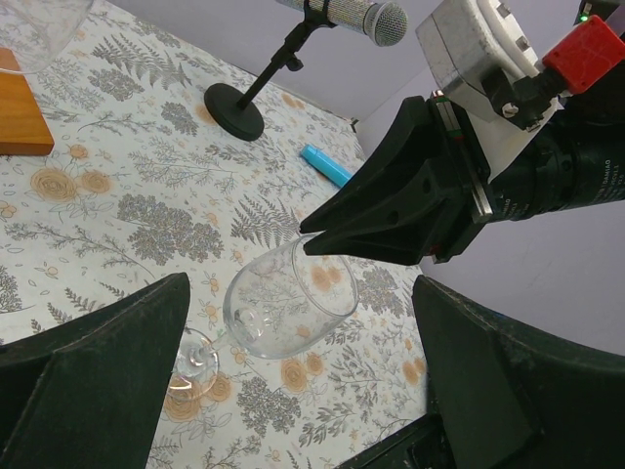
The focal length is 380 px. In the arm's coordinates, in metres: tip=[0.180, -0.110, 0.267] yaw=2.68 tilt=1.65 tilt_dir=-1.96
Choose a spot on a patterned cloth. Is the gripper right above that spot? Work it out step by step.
Patterned cloth: at (144, 192)
Going straight down, the gripper lands at: (73, 439)
Offset right in the picture ≈ -0.033 m (as if seen from straight overhead; perspective puts the point's pixel right of the landing spot)
Offset up in the picture ≈ 0.256 m
Picture right, in the arm's axes = (cos(yaw), sin(yaw)) = (cos(2.68), sin(2.68)) = (-0.895, 0.445)
Picture up, in the arm's axes = (-sin(yaw), cos(yaw)) = (-0.445, -0.895)
Move = offset right · picture right + offset up · picture up = -0.033 · (-0.895, 0.445) + 0.256 · (-0.445, -0.895) = (-0.084, -0.244) m
Target = tip + move = (0.180, -0.110) + (-0.084, -0.244) = (0.096, -0.354) m
Length of the move = √((-0.084)² + (-0.244)²) = 0.258 m
Lined up (within 0.02 m)? 0.258 ≥ 0.02, so no
